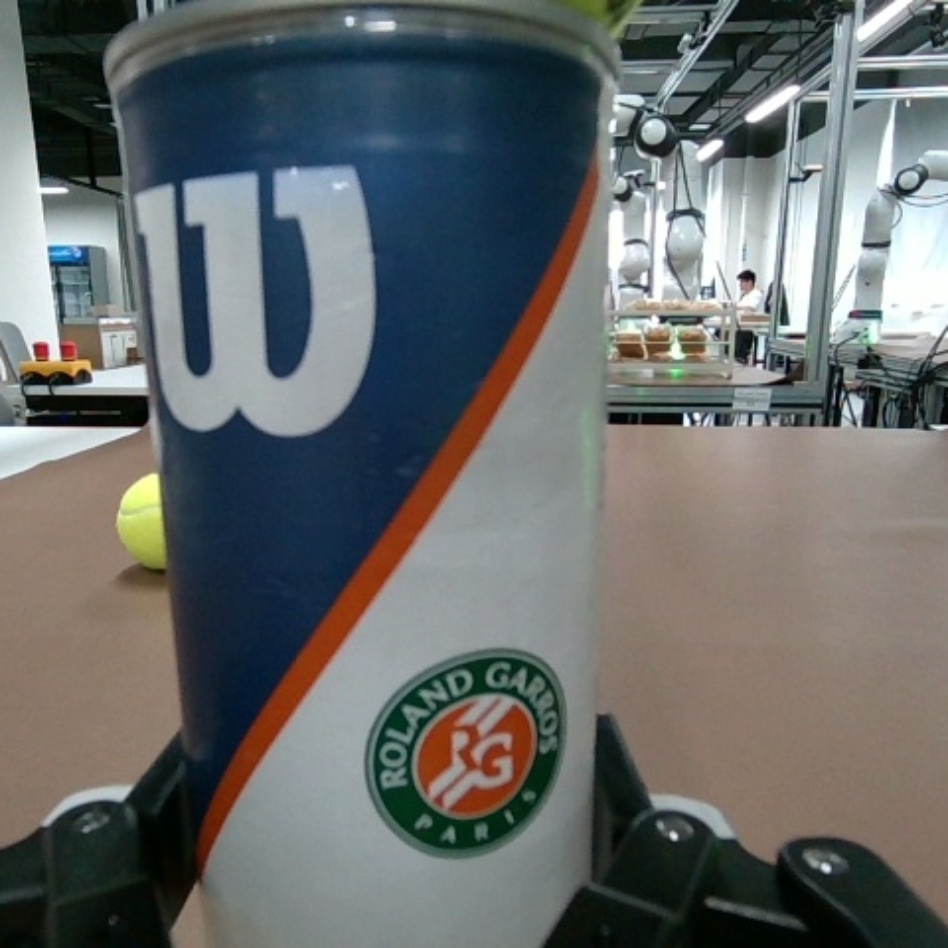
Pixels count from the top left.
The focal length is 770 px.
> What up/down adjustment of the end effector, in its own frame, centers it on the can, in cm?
up 6.8
